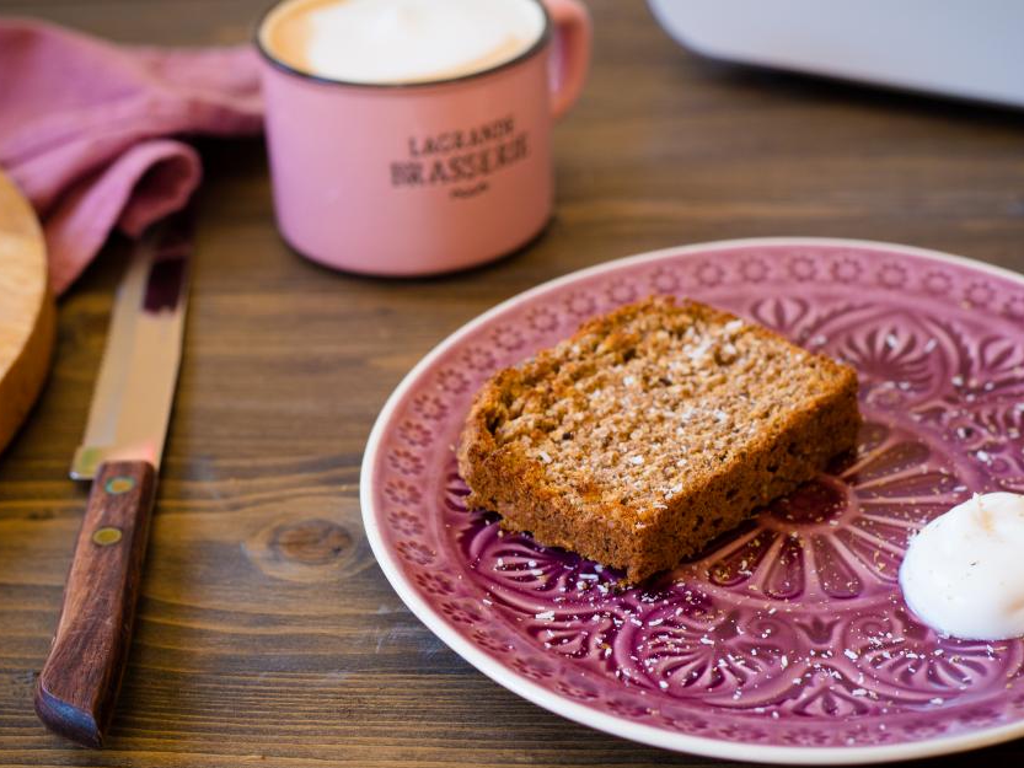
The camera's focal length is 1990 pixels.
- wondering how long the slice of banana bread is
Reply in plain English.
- Based on the photo, the length of the slice of banana bread is estimated at 3.8 inches.
